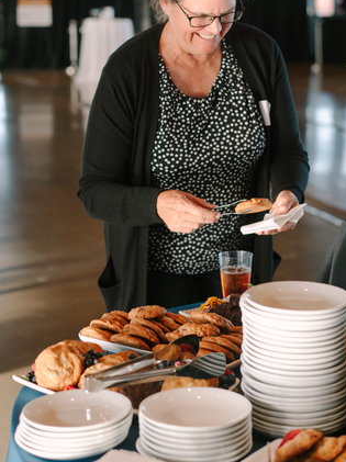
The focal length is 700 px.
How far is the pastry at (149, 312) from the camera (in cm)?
147.1
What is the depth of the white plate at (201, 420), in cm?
100.6
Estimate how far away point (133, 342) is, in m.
1.346
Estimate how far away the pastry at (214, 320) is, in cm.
143.8
